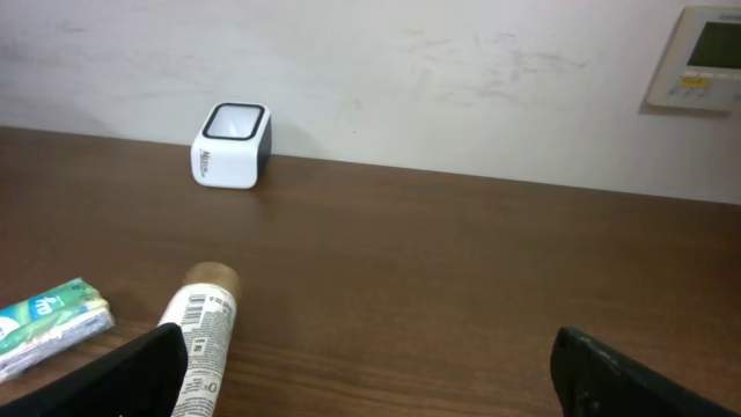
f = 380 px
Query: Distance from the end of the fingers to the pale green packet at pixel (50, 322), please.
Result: 0.292 metres
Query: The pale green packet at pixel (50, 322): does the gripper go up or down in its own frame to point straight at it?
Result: down
